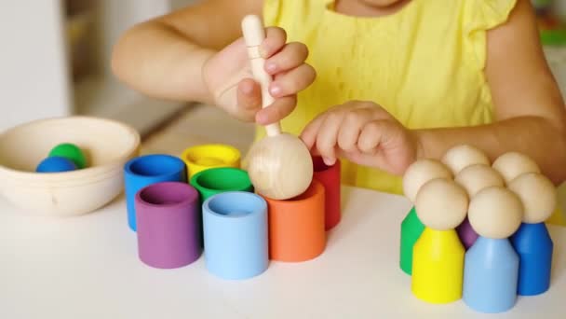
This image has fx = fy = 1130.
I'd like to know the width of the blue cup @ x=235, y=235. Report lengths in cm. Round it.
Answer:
4 centimeters
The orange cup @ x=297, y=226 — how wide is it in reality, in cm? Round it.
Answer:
4 centimeters
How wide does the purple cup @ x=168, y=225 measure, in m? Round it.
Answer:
0.04 meters
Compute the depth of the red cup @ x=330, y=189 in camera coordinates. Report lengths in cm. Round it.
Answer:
72 centimeters
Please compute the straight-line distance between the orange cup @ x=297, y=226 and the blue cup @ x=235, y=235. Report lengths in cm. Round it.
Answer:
4 centimeters
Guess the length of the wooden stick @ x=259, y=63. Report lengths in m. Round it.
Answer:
0.08 meters
